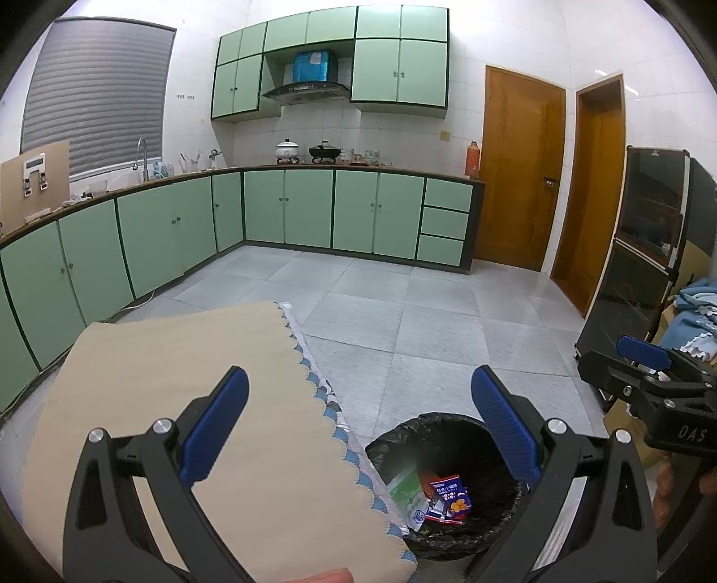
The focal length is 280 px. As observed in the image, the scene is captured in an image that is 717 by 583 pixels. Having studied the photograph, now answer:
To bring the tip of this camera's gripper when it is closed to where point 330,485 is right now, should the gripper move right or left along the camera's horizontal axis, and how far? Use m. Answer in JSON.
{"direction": "left", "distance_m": 0.035}

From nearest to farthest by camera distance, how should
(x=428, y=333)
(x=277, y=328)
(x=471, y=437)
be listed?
(x=277, y=328) < (x=471, y=437) < (x=428, y=333)

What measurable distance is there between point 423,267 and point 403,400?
1485 millimetres

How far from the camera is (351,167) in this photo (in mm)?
2076

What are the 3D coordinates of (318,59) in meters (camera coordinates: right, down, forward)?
(-0.415, -2.220, 1.881)

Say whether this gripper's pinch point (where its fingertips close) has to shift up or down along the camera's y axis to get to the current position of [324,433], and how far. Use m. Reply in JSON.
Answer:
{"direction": "down", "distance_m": 0.141}

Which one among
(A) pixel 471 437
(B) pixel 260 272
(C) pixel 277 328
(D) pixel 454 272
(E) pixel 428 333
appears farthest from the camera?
(D) pixel 454 272

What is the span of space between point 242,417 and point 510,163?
290.1 centimetres

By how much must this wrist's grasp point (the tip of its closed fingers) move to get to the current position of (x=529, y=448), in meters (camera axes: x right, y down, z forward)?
(0.051, 0.012, -0.067)

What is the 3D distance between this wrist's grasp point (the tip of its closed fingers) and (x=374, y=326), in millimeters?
1352

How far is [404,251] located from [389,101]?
129.9cm

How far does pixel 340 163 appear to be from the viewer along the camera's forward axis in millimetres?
2372

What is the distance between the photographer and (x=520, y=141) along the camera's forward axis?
6.868 ft

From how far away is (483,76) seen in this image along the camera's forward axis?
73.54 inches

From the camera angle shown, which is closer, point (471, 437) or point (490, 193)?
point (471, 437)

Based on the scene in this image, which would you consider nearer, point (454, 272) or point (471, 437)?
point (471, 437)

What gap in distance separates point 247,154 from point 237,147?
0.18 metres

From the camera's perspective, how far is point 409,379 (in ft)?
3.69

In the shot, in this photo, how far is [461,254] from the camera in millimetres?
2171

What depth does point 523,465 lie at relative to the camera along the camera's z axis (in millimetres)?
64

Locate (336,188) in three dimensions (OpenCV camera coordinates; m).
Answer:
(-0.215, -0.883, 2.170)

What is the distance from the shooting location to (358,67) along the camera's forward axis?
68.78 inches

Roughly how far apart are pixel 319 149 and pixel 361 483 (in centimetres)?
251.0

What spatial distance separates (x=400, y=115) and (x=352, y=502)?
2.84 meters

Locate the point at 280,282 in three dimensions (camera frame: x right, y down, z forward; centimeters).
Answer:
(-57.4, -8.3, 188.9)

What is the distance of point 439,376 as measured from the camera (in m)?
1.15
